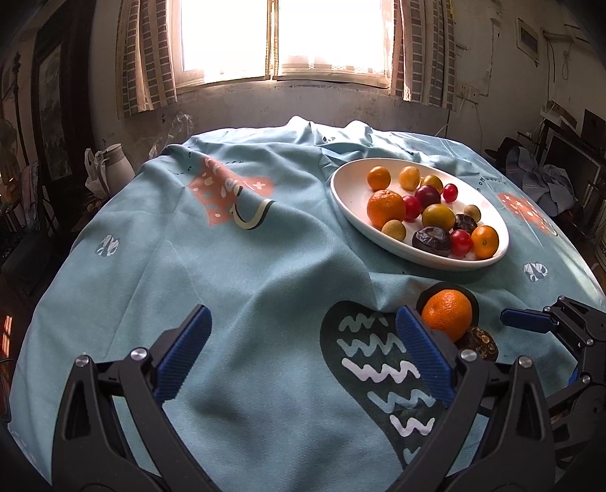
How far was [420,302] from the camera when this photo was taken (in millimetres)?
173

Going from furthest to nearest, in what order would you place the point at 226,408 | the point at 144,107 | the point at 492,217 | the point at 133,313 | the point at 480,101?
the point at 480,101
the point at 144,107
the point at 492,217
the point at 133,313
the point at 226,408

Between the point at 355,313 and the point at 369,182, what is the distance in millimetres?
211

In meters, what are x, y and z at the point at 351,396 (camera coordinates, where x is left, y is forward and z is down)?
(-0.033, 0.129, 0.106)

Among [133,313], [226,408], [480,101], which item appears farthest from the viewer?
[480,101]

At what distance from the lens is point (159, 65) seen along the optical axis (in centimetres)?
66.9

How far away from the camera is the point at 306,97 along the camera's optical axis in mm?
926

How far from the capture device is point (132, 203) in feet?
0.89

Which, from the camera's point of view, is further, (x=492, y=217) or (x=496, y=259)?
(x=492, y=217)

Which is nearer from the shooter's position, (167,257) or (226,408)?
(226,408)

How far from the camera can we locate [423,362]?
0.260 feet

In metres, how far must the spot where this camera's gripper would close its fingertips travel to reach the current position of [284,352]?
0.05

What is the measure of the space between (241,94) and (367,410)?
1.16 m

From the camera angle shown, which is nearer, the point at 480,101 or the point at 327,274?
the point at 327,274

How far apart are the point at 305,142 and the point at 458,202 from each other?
344mm

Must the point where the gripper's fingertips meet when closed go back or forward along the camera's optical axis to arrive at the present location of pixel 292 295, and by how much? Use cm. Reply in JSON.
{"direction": "forward", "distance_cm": 4.1}

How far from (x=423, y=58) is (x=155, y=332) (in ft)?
3.63

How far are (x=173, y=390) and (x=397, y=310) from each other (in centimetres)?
16.5

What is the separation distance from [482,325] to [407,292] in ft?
0.30

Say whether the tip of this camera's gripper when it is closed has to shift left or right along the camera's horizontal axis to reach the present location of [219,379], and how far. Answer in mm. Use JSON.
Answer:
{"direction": "left", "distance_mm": 56}

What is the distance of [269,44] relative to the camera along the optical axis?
28.81 inches

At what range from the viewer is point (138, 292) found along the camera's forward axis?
175 mm

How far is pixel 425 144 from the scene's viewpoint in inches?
21.34

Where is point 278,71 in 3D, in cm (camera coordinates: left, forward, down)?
(10.9, 82.9, -74.3)

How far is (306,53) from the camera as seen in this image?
2.606ft

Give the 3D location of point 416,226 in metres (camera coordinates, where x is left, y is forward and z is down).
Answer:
(-0.139, 0.264, -0.016)

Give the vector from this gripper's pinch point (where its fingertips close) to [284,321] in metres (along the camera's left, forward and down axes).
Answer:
(0.014, 0.036, 0.026)
